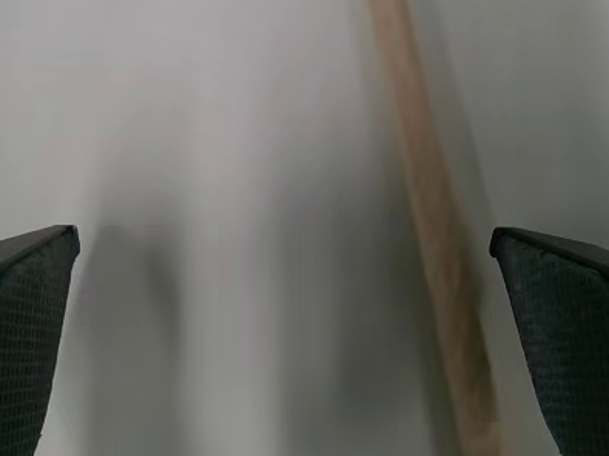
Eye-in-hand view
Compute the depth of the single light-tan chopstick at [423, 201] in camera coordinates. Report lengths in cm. 11.3 cm
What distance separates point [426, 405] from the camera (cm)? 10.3 cm
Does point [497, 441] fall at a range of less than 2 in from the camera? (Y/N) N
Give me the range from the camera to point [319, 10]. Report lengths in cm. 12.6 cm
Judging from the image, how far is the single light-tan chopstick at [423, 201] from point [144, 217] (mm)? 51 mm
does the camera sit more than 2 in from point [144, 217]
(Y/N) Y
